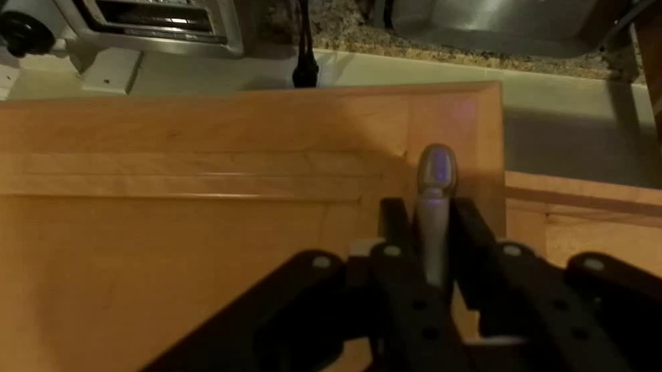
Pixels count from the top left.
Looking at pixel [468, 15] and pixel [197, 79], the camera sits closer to pixel [468, 15].
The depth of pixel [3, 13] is 26 in.
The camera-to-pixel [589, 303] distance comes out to 4 in.
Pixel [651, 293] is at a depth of 4 in.
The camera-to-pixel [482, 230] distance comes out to 6 in.
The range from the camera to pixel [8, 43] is 26 in.
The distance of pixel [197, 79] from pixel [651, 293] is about 29 in.
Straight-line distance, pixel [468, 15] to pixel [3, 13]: 24 in.
